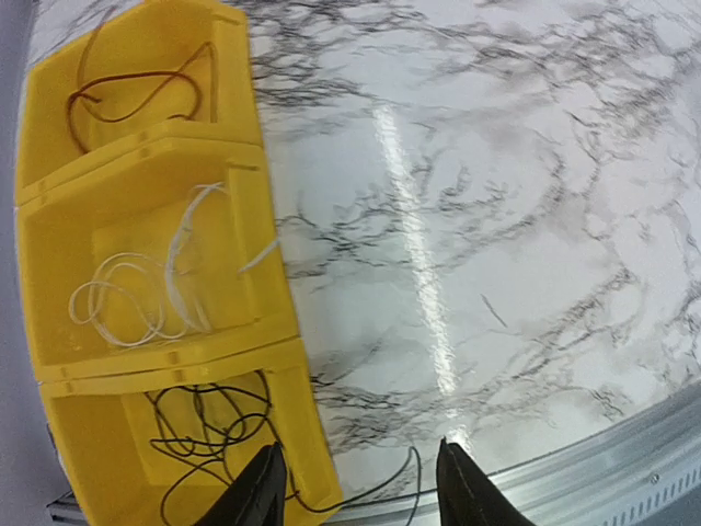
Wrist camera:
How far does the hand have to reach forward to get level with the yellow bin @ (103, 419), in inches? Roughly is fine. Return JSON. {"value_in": 3}
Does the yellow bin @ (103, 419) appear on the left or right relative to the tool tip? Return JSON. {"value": "left"}
